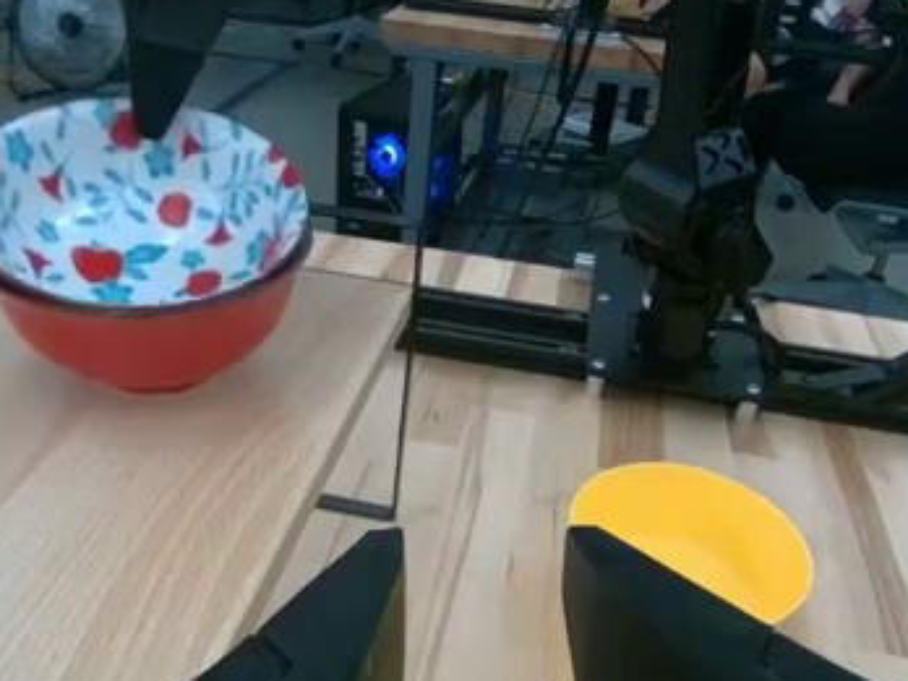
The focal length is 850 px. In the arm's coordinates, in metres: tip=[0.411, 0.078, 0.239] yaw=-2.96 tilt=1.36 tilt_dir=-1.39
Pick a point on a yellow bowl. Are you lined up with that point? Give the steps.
Yellow bowl: pixel (679, 510)
Going straight down, the gripper lands: below the image
Offset right in the image ≈ 0.136 m
Offset up in the image ≈ 0.292 m
Image right, in the arm's axes = (cos(yaw), sin(yaw)) = (cos(-2.96), sin(-2.96)) = (-0.984, -0.181)
Image up, in the arm's axes = (-sin(yaw), cos(yaw)) = (0.181, -0.984)
Move = offset right × image right + offset up × image up = 0.136 × (-0.984, -0.181) + 0.292 × (0.181, -0.984) = (-0.081, -0.312) m
Target = tip + move = (0.411, 0.078) + (-0.081, -0.312) = (0.330, -0.234) m
Distance to move = √((-0.081)² + (-0.312)²) = 0.322 m
Lined up (within 0.02 m)? 0.322 ≥ 0.02, so no
